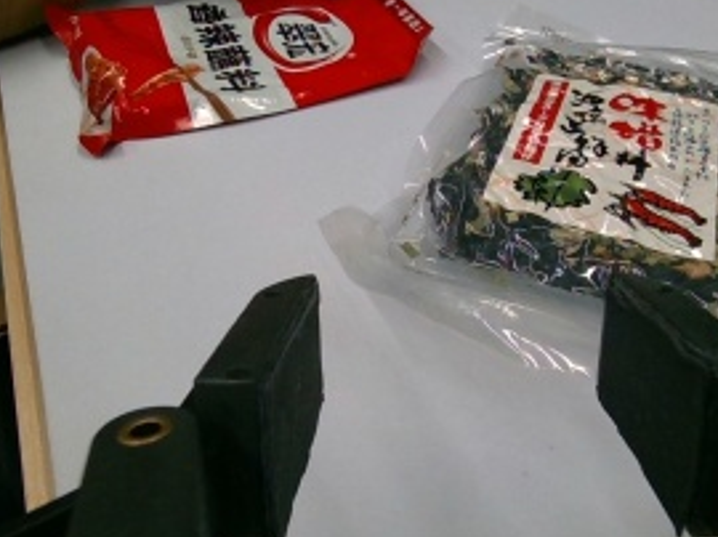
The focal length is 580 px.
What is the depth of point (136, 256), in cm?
26.0
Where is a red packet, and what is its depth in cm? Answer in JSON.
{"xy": [230, 57], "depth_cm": 35.9}
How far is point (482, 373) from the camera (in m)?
0.218
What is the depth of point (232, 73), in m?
0.348
